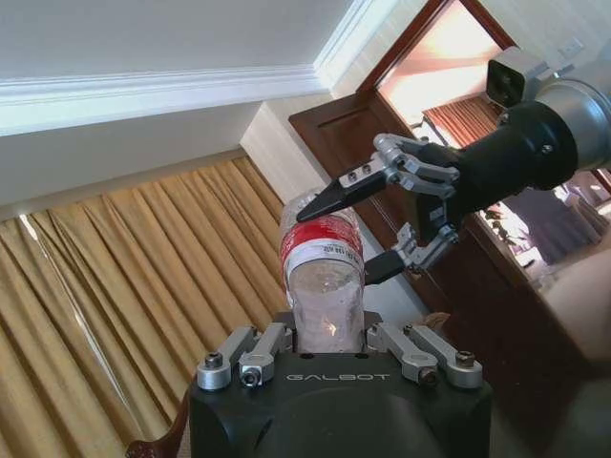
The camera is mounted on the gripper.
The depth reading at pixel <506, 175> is 0.3 metres.
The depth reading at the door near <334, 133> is 2.4 metres.
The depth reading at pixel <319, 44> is 2.8 metres.
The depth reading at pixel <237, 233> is 2.9 metres.
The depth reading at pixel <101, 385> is 1.9 metres.
